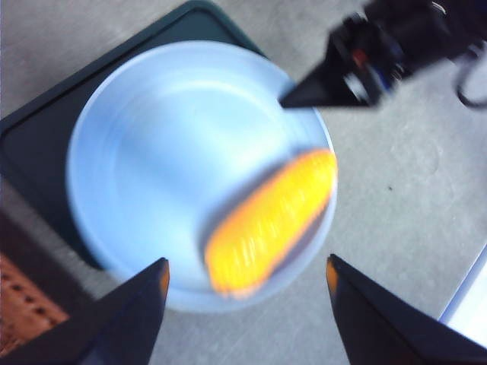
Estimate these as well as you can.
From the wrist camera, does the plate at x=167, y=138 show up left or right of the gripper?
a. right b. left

b

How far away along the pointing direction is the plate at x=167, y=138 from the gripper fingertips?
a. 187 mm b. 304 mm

a

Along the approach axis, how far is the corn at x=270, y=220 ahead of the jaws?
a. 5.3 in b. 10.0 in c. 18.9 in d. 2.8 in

a

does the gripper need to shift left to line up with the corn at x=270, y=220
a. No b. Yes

a

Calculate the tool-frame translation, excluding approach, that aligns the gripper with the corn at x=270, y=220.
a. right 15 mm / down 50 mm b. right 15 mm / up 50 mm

a

